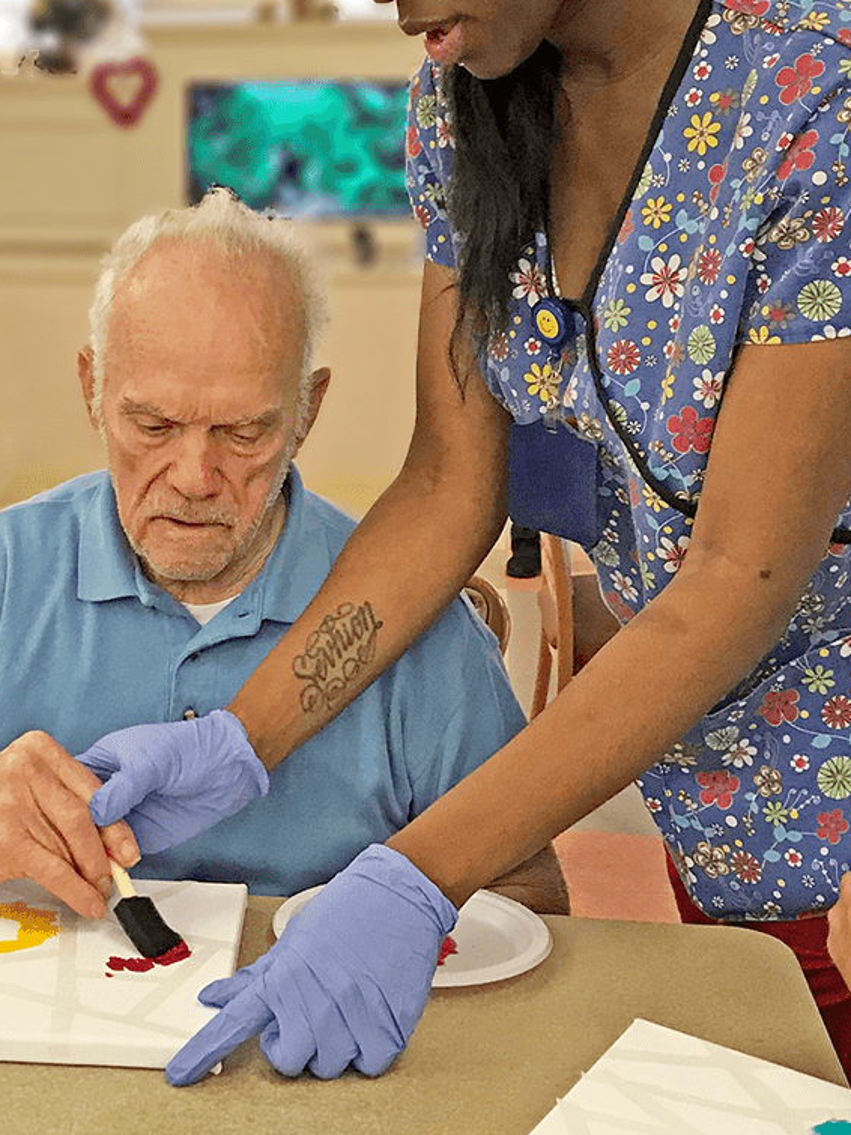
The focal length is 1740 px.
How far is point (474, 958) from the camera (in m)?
1.103
